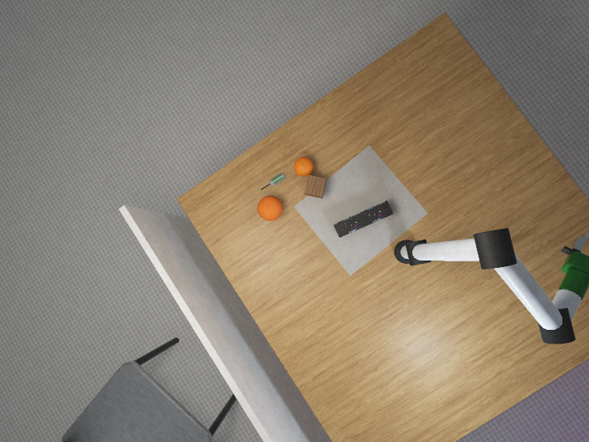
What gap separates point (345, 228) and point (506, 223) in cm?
48.3

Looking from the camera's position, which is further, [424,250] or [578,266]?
[424,250]

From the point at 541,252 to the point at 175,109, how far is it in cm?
167.1

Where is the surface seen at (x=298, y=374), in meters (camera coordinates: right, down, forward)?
(0.013, 0.479, 1.310)

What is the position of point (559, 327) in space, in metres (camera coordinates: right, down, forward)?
(0.496, 0.200, 0.795)

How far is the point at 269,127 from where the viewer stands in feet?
6.615

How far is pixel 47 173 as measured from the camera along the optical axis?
6.916 feet

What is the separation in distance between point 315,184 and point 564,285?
2.267ft

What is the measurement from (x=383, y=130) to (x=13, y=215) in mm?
1887

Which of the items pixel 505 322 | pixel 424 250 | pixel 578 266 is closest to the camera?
pixel 578 266

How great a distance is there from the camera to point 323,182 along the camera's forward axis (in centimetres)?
128.5

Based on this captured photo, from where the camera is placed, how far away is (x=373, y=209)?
1285 mm

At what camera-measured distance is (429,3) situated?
6.507 feet

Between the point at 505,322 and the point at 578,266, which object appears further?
the point at 505,322

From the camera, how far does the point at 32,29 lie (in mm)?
2167

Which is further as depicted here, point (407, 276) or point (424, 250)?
point (407, 276)

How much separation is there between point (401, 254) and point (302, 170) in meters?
0.392

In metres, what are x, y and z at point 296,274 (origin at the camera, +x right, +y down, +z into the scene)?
(0.006, 0.169, 1.331)

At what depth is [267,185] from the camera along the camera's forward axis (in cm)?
134.5

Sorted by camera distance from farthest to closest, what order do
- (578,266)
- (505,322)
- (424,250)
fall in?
(505,322)
(424,250)
(578,266)

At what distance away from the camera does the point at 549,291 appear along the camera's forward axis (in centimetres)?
125.9

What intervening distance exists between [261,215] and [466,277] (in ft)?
2.138

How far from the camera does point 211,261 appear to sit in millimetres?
1641
